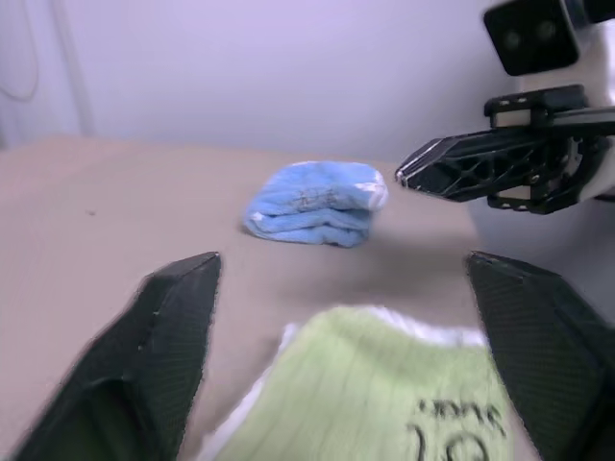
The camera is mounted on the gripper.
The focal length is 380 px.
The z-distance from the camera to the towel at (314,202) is 0.385 m.
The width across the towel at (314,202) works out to 0.131 m.
